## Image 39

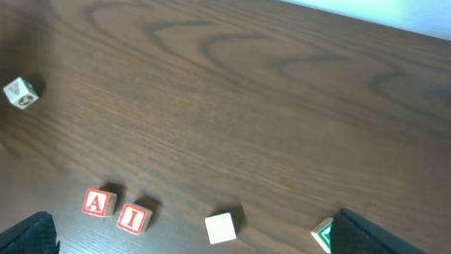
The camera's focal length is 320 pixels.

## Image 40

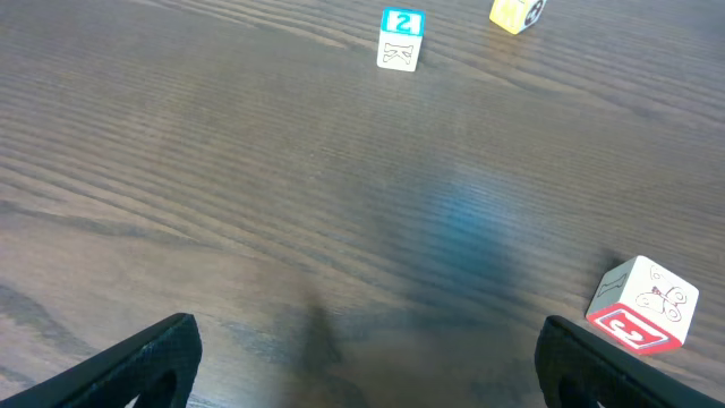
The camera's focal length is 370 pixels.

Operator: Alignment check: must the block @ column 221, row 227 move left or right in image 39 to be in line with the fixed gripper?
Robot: left
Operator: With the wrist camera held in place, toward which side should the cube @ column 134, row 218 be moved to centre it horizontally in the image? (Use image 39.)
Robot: right
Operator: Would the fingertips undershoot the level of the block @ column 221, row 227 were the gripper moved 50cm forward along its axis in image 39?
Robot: no
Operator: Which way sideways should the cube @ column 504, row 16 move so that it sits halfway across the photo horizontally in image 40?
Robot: left
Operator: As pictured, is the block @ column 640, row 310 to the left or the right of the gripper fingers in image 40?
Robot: right
